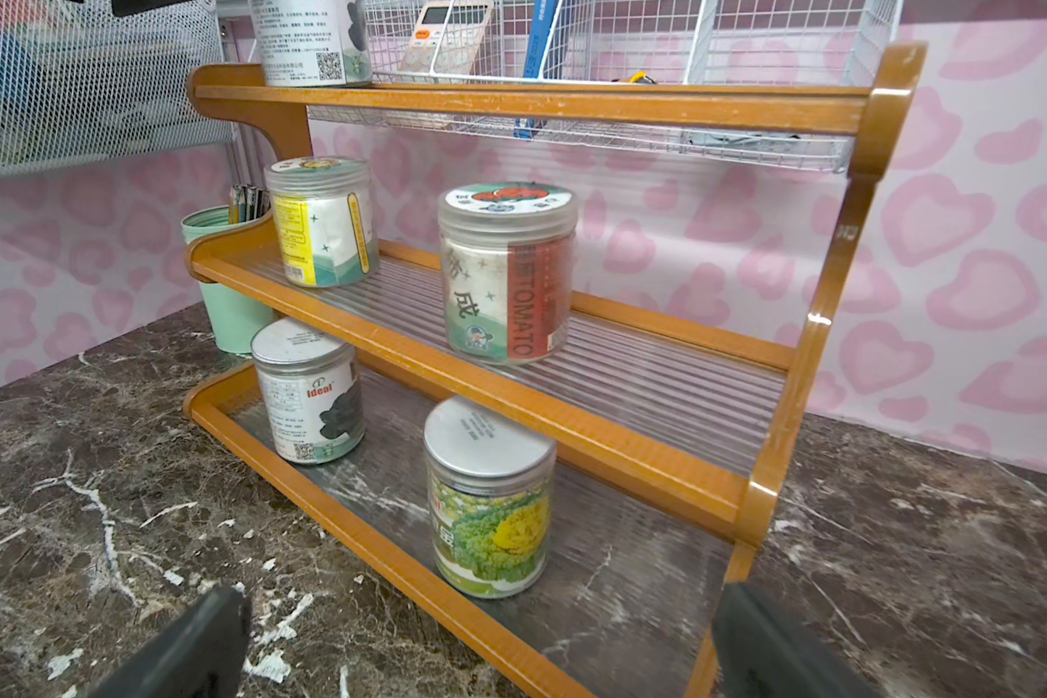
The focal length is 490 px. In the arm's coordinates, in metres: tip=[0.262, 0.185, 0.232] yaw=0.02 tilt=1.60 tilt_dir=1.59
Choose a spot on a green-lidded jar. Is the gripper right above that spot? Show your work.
Green-lidded jar: pixel (322, 201)
Where the gripper would land: below the picture
Error right in the picture ≈ -0.120 m
Error up in the picture ≈ 0.319 m
Picture right, in the arm's axes = (cos(yaw), sin(yaw)) = (cos(0.02), sin(0.02)) = (1.000, 0.020)
Picture up, in the arm's axes = (-sin(yaw), cos(yaw)) = (-0.020, 1.000)
Move = error right × picture right + error up × picture up = -0.120 × (1.000, 0.020) + 0.319 × (-0.020, 1.000) = (-0.126, 0.317) m
Target = tip + move = (0.262, 0.185) + (-0.126, 0.317) = (0.136, 0.502) m
Distance to move = √((-0.126)² + 0.317²) = 0.341 m
Lined up (within 0.02 m)? 0.341 ≥ 0.02, so no
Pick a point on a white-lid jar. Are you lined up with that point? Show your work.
White-lid jar: pixel (505, 225)
Where the gripper would land: below the picture
Error right in the picture ≈ 0.016 m
Error up in the picture ≈ 0.195 m
Picture right, in the arm's axes = (cos(yaw), sin(yaw)) = (cos(0.02), sin(0.02)) = (1.000, 0.020)
Picture up, in the arm's axes = (-sin(yaw), cos(yaw)) = (-0.020, 1.000)
Move = error right × picture right + error up × picture up = 0.016 × (1.000, 0.020) + 0.195 × (-0.020, 1.000) = (0.012, 0.195) m
Target = tip + move = (0.262, 0.185) + (0.012, 0.195) = (0.274, 0.380) m
Distance to move = √(0.012² + 0.195²) = 0.195 m
Lined up (within 0.02 m)? 0.195 ≥ 0.02, so no
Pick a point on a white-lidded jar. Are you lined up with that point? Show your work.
White-lidded jar: pixel (307, 364)
Where the gripper would land: below the picture
Error right in the picture ≈ -0.138 m
Error up in the picture ≈ 0.280 m
Picture right, in the arm's axes = (cos(yaw), sin(yaw)) = (cos(0.02), sin(0.02)) = (1.000, 0.020)
Picture up, in the arm's axes = (-sin(yaw), cos(yaw)) = (-0.020, 1.000)
Move = error right × picture right + error up × picture up = -0.138 × (1.000, 0.020) + 0.280 × (-0.020, 1.000) = (-0.144, 0.277) m
Target = tip + move = (0.262, 0.185) + (-0.144, 0.277) = (0.118, 0.462) m
Distance to move = √((-0.144)² + 0.277²) = 0.312 m
Lined up (within 0.02 m)? 0.312 ≥ 0.02, so no
